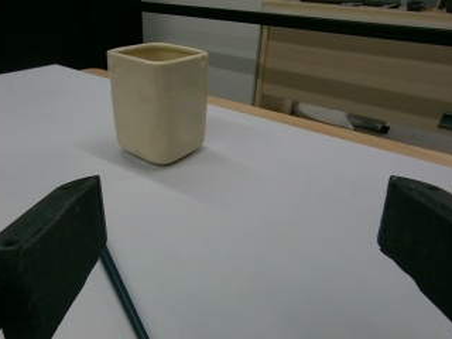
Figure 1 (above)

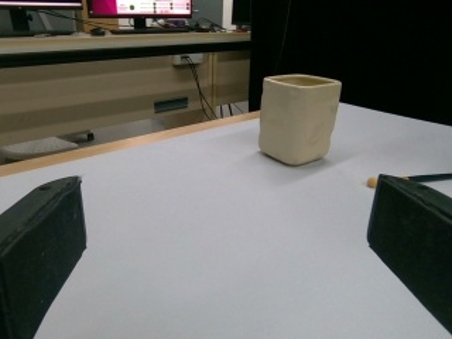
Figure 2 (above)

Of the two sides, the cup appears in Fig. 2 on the right.
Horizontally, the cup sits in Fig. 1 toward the left.
